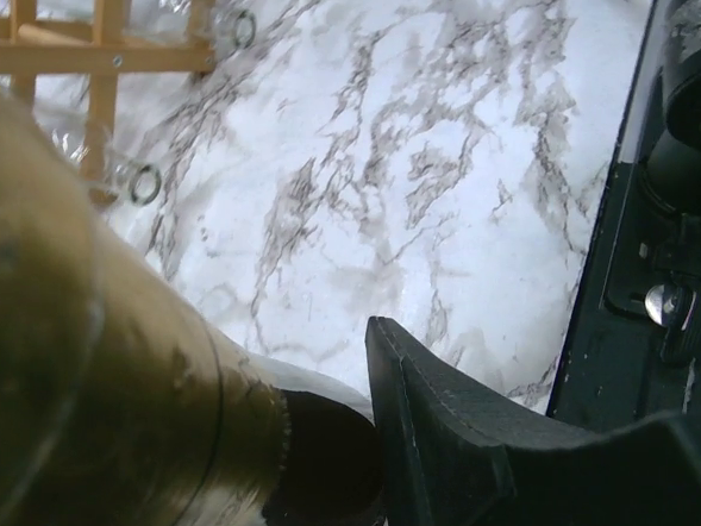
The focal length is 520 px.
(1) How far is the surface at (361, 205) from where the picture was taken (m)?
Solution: ~0.385m
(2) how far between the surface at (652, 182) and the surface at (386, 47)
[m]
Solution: ~0.237m
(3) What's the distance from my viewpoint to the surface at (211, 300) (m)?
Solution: ~0.369m
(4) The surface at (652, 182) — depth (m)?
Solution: ~0.340m
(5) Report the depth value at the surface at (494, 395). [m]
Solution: ~0.094m
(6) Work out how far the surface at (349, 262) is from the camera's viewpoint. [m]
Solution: ~0.367m
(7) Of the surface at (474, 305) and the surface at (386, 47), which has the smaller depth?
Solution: The surface at (474, 305)
